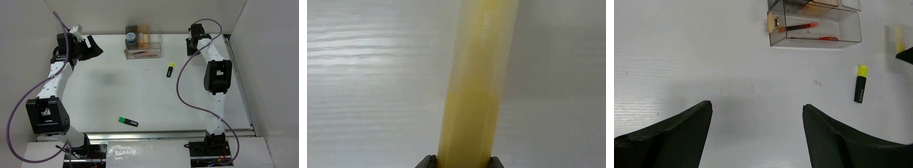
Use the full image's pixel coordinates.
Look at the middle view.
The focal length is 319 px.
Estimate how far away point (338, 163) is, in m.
0.19
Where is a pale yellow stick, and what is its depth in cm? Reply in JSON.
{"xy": [482, 52], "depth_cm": 12.6}
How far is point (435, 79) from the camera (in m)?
0.18
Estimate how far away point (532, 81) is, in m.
0.18
